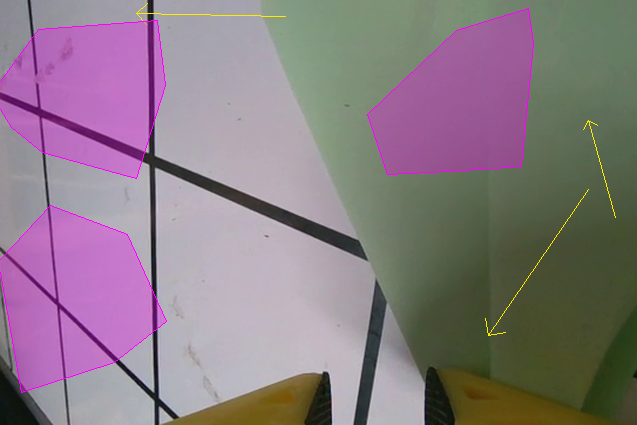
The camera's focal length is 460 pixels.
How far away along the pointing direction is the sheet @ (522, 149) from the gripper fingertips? 10mm
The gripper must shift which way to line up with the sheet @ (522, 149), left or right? right
